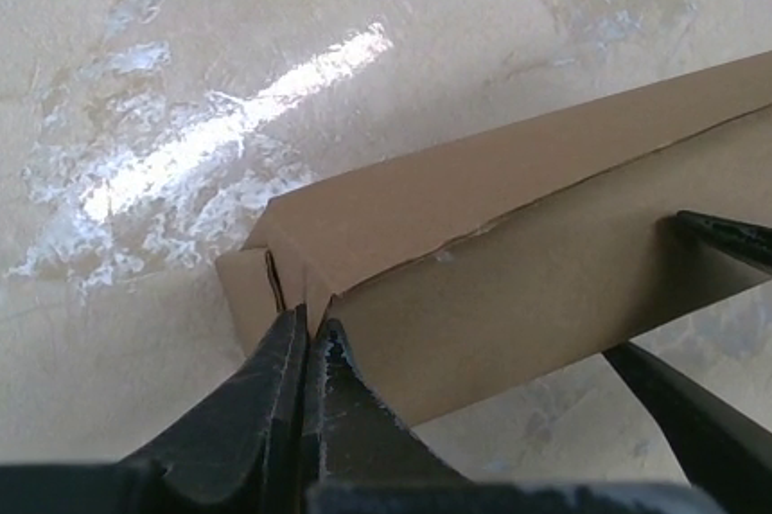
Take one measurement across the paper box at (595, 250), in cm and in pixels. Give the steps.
Physical size ~ 6.4 cm
Edge pixels: (552, 114), (624, 338)
Apparent size = sqrt((624 - 552)**2 + (338 - 114)**2) = 235 px
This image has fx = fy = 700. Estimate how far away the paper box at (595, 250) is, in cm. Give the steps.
Distance from the camera = focal length * physical size / apparent size = 700 * 6.4 / 235 = 19.1 cm
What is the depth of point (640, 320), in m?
0.192
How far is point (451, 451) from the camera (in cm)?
26.8
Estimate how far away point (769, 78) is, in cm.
18.3
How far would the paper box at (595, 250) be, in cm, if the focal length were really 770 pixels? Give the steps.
Distance from the camera = focal length * physical size / apparent size = 770 * 6.4 / 235 = 21.0 cm
